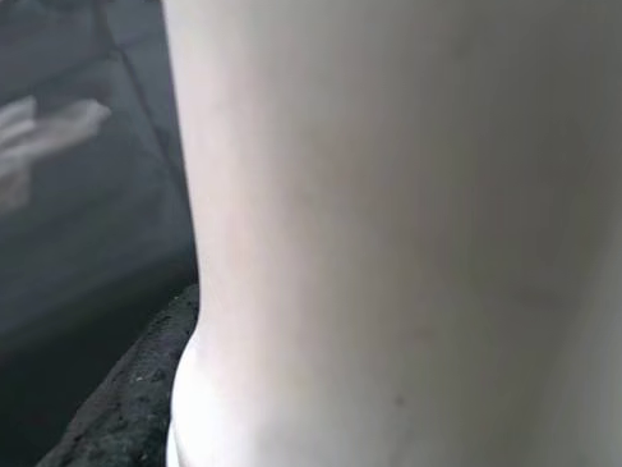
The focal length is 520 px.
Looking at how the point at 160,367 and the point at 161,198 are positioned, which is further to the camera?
the point at 161,198

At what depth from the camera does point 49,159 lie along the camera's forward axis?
1.134 feet

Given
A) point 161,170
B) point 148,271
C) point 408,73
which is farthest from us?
point 161,170

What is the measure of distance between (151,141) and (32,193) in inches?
3.03

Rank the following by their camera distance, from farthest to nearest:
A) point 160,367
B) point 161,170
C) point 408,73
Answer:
1. point 161,170
2. point 160,367
3. point 408,73

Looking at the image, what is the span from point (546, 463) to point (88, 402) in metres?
0.051

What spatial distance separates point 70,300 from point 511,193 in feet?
0.808

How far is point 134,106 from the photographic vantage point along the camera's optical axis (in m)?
0.364

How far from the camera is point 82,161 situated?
0.331 meters

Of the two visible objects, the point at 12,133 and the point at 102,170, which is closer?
the point at 102,170

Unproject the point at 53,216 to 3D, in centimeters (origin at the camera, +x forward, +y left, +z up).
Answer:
(29.7, 14.3, 0.9)

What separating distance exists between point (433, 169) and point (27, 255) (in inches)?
11.23

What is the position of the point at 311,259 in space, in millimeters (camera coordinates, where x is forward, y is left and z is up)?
(45, 0, -2)

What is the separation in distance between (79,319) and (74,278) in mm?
20

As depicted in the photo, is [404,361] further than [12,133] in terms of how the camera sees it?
No

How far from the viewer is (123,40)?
1.507 ft

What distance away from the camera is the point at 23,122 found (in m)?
0.396

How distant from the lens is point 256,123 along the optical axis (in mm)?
45

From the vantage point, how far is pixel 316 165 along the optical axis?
4.3cm

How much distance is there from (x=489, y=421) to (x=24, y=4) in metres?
0.728

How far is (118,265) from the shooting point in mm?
254

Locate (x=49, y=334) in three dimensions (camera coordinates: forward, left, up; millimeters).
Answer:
(246, 122, -47)

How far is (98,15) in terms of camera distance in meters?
0.523
